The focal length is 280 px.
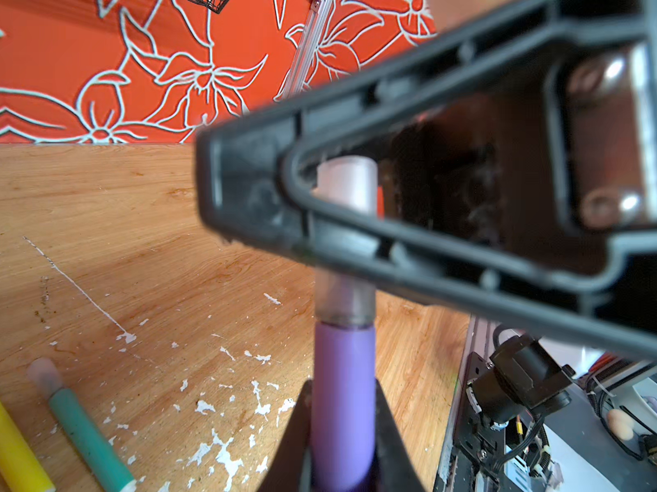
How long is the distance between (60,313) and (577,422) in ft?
2.686

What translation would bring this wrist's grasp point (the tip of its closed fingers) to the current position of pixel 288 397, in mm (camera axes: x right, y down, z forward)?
(-47, 116, 232)

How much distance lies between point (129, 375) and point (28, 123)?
1.441 ft

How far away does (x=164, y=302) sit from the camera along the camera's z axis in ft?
1.129

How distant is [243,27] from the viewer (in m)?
0.602

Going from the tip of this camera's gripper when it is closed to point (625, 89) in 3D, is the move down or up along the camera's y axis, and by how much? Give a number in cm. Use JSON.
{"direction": "up", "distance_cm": 7.1}

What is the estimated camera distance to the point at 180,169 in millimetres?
551

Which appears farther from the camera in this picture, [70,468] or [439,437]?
[439,437]

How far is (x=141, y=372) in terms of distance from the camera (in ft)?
0.929

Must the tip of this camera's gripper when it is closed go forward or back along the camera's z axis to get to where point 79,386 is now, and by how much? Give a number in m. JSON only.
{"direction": "forward", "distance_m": 0.161}

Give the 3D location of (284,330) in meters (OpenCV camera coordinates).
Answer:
(-0.060, 0.109, 0.389)

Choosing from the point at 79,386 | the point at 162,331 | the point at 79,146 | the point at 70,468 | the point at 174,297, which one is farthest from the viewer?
the point at 79,146

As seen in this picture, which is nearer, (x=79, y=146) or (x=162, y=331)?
(x=162, y=331)

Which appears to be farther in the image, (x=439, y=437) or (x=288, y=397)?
(x=439, y=437)

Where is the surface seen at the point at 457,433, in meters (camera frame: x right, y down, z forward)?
(0.179, 0.241, 0.386)

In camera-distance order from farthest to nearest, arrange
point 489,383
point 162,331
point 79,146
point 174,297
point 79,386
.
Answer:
point 79,146 > point 489,383 > point 174,297 > point 162,331 > point 79,386

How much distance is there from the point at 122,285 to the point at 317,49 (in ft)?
2.357

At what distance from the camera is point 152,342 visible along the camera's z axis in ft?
1.009

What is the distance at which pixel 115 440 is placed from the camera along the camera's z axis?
0.796ft

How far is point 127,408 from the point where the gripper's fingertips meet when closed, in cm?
26.2

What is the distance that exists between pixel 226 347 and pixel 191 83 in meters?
0.537

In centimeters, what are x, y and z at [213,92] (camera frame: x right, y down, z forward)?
(-26.8, -33.7, 64.1)

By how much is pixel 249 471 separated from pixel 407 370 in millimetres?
258

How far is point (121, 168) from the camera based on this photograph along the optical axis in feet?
1.574

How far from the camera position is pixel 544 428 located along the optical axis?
0.450 meters

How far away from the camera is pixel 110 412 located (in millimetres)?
253

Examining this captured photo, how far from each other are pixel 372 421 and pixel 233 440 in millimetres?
274
